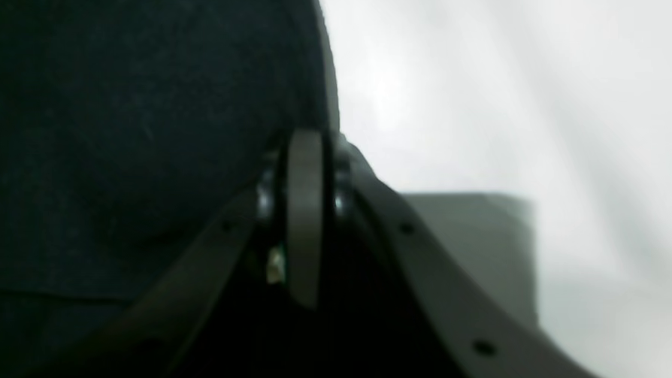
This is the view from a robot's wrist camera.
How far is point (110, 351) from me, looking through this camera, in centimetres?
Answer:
5.4 cm
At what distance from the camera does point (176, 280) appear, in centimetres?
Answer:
7.0 cm
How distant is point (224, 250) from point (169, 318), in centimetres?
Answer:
2.0 cm
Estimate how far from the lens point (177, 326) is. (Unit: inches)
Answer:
2.4 in
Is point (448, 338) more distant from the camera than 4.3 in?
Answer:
no
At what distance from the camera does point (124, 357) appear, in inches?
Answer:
2.1 in
